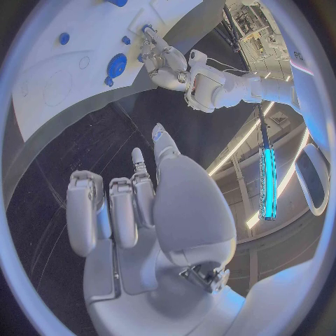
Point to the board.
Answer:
[70, 77]

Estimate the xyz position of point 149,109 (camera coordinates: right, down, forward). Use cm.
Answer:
(-17.6, -54.3, 101.7)

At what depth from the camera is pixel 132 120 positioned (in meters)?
1.045

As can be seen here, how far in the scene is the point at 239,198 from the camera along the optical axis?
2.221 metres

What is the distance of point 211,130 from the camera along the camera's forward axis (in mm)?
1164

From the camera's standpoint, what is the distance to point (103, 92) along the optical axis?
0.751 ft

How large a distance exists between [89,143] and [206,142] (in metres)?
1.351

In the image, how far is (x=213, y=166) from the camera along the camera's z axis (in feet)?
8.497

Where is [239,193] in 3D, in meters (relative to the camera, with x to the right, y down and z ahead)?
(2.179, 0.601, 2.200)

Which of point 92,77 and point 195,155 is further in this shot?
point 195,155

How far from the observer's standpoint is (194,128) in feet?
3.767

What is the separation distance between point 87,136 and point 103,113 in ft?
0.923

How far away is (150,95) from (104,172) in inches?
30.97

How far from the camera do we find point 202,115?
107.8 cm

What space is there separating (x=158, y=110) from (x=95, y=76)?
95.9cm

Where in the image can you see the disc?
(116, 65)

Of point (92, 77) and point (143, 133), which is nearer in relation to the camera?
point (92, 77)

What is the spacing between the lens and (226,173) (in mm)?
2769

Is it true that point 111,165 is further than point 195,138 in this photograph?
No
